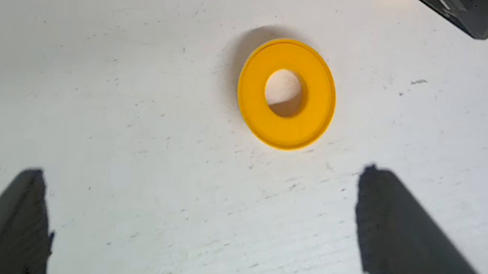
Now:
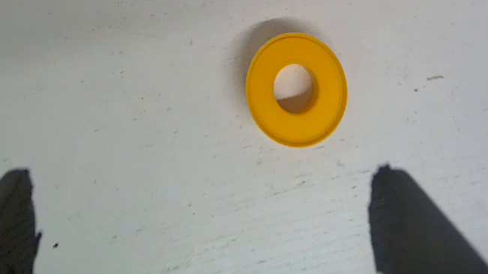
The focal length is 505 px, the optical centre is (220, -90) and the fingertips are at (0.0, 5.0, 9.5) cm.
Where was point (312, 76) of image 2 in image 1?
[301, 81]
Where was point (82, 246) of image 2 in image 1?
[76, 253]
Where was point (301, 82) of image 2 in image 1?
[291, 88]
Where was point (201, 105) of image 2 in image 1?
[194, 111]
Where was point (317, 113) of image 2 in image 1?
[307, 117]
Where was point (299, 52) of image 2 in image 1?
[289, 57]
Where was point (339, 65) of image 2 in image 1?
[328, 70]
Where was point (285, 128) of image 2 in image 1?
[277, 131]
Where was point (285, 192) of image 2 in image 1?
[276, 196]
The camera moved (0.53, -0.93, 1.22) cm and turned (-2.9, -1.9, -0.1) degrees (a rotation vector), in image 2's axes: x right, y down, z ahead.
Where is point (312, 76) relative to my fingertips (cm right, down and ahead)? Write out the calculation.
Match in image 1: (301, 81)
Lens distortion: small
Corrected for the turn = (301, 81) rotated by (2.9, 1.9, 0.1) degrees = (317, 54)
Parallax in y = 54 - 76 = -22 px
Pixels from centre = 54 - (-90) = 144 px
Depth = (focal length * move down - pixels from centre * move ahead) / parallax = (505 * (-0.93) - 144 * 1.22) / (-22) = (-469.65 - 175.68) / (-22) = -645.33 / (-22) = 29.3 cm
Right of the camera ≈ 5.3 cm
Down from the camera ≈ 9.1 cm
Offset = (right, down, depth) - fingertips = (5.3, 9.1, 29.3) - (0.0, 5.0, 9.5) = (5.3, 4.1, 19.8) cm
Would closing now pinch that exact spot? no
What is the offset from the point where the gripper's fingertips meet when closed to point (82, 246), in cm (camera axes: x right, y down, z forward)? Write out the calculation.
Match in image 1: (76, 253)
Lens distortion: small
Corrected for the turn = (76, 253) rotated by (2.9, 1.9, 0.1) degrees = (98, 214)
Parallax in y = 214 - 246 = -32 px
Pixels from centre = 214 - (-90) = 304 px
Depth = (focal length * move down - pixels from centre * move ahead) / parallax = (505 * (-0.93) - 304 * 1.22) / (-32) = (-469.65 - 370.88) / (-32) = -840.53 / (-32) = 26.3 cm
Right of the camera ≈ -7.2 cm
Down from the camera ≈ 16.4 cm
Offset = (right, down, depth) - fingertips = (-7.2, 16.4, 26.3) - (0.0, 5.0, 9.5) = (-7.2, 11.4, 16.8) cm
Would closing now pinch that exact spot? no
